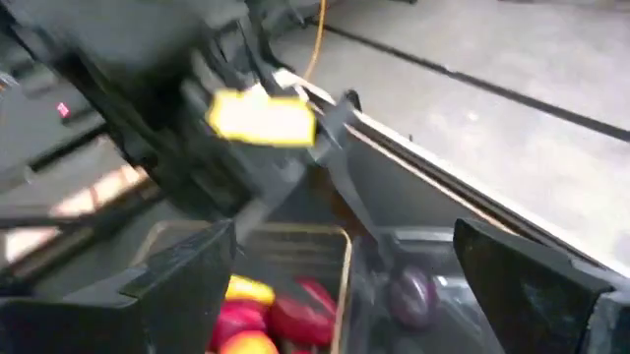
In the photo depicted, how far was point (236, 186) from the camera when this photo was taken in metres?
0.206

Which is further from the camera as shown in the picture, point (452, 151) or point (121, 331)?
point (452, 151)

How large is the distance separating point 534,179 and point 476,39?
1359 millimetres

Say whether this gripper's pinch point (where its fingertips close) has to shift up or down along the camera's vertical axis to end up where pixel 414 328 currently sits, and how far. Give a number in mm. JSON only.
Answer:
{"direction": "down", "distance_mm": 173}

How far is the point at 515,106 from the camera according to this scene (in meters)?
1.792

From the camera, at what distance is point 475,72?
2.079 meters

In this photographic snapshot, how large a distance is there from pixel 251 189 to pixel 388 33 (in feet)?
9.417

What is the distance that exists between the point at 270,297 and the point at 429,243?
22.4 cm

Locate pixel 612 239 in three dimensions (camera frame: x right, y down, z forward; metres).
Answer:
(1.113, 0.235, 1.210)

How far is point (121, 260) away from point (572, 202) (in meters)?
1.624

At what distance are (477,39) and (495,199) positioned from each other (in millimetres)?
2302

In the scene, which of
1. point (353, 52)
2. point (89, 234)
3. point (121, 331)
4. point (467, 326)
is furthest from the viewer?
point (353, 52)

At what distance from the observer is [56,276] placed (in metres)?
0.607

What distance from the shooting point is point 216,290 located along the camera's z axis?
0.090m

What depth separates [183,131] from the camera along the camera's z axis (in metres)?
0.200

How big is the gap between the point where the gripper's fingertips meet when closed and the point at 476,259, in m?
0.039

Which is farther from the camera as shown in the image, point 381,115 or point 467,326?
point 381,115

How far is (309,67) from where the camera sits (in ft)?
8.694

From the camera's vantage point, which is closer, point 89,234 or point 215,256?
point 215,256

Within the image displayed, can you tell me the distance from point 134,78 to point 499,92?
7.042 ft

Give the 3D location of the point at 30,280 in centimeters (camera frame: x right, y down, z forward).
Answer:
(-55.4, 19.5, 60.2)

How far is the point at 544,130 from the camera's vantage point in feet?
5.349

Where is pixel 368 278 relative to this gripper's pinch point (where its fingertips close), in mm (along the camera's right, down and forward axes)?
(54, 118, 325)

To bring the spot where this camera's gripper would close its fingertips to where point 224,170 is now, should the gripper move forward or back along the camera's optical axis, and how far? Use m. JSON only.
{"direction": "forward", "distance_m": 0.094}

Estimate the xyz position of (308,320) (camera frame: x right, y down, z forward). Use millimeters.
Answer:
(-15, 169, 378)

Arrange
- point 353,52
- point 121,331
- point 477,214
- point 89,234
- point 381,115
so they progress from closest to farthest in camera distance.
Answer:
point 121,331 → point 477,214 → point 89,234 → point 381,115 → point 353,52

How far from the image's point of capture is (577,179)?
1.405 m
